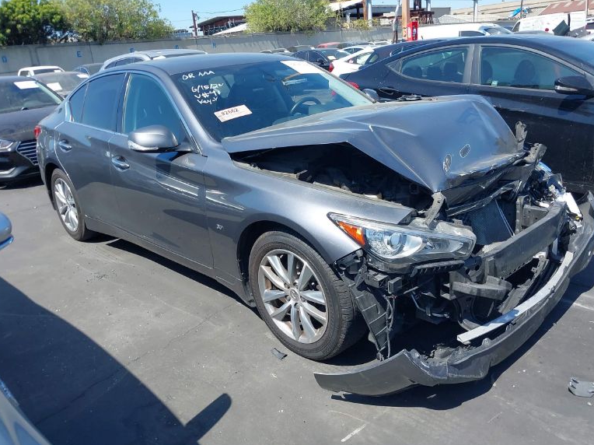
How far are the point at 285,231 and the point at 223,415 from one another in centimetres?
104

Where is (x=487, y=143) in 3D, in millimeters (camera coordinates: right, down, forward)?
(1177, -489, 3421)

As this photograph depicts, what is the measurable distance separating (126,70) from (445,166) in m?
2.81

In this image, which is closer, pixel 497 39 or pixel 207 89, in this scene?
pixel 207 89

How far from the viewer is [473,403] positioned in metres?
2.89

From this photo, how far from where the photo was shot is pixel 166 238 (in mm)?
4076

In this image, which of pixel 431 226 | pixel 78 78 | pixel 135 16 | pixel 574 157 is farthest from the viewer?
pixel 135 16

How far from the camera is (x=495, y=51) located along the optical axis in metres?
5.70

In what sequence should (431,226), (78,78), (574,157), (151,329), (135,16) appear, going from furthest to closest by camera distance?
(135,16), (78,78), (574,157), (151,329), (431,226)

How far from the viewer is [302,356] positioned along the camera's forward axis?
11.1ft

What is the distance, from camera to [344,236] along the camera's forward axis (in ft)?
9.07

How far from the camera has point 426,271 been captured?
8.62 feet

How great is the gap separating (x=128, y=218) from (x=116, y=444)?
6.73ft

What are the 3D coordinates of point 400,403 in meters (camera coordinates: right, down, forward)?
(0.55, 0.96, 2.94)

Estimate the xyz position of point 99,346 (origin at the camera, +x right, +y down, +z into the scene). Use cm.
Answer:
(-132, 83, 372)

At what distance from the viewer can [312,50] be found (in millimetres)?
24142

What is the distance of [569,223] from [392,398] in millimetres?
1682

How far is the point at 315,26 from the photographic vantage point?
5007cm

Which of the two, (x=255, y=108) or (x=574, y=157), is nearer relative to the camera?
(x=255, y=108)

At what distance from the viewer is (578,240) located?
3486mm

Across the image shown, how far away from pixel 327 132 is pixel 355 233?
62 cm

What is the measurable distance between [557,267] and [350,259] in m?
1.43

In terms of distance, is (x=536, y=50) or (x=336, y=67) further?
(x=336, y=67)
